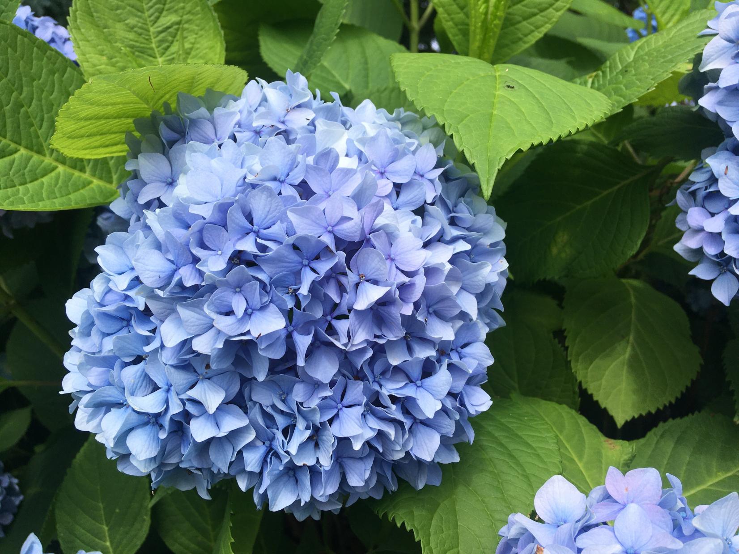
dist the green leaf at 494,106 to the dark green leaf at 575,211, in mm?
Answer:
~120 mm
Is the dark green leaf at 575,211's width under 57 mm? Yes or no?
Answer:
no
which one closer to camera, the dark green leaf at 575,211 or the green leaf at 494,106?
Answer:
the green leaf
